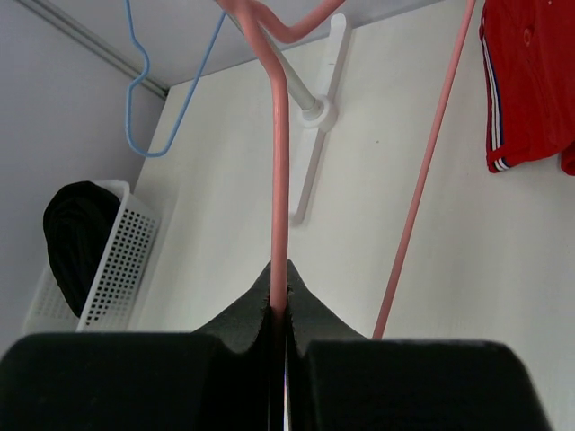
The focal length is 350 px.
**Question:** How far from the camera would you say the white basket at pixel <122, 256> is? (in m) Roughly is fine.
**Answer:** 0.65 m

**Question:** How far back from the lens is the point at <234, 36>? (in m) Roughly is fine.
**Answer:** 0.70 m

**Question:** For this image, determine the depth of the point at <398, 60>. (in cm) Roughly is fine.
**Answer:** 51 cm

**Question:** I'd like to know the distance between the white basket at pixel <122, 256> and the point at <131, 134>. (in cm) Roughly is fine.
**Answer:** 40 cm

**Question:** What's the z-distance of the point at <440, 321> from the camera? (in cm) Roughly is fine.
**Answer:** 36 cm

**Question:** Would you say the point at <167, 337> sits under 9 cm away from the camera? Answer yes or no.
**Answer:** yes

